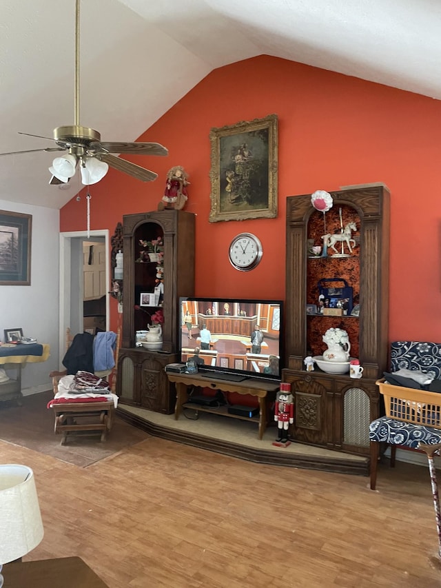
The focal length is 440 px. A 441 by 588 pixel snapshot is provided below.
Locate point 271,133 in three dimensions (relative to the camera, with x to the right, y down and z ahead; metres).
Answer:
(0.52, -1.65, 4.53)

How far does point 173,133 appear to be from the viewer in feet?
17.4

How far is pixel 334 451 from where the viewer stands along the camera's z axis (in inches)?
149

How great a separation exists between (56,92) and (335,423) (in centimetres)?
404

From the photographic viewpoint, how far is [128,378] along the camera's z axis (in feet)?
16.9

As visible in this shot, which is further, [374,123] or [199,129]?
[199,129]

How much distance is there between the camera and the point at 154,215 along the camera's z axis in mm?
4957

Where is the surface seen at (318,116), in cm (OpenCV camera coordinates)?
(96, -173, 430)

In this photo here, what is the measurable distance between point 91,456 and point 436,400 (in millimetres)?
2866

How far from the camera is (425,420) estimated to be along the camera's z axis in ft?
10.6

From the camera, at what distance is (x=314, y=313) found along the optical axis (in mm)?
4074

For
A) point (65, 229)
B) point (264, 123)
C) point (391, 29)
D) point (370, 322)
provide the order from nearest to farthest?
1. point (391, 29)
2. point (370, 322)
3. point (264, 123)
4. point (65, 229)

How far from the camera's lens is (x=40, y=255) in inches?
241

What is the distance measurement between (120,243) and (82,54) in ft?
7.46

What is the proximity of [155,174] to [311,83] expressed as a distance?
7.57 feet

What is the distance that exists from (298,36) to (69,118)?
259 cm

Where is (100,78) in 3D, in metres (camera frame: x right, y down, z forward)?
(-1.19, -2.13, 4.36)

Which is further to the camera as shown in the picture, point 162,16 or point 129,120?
point 129,120

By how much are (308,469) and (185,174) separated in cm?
335

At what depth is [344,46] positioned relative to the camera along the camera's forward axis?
3.12 meters

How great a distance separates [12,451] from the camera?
4.02 metres

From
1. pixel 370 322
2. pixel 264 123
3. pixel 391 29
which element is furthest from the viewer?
pixel 264 123

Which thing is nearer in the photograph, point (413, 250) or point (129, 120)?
point (413, 250)
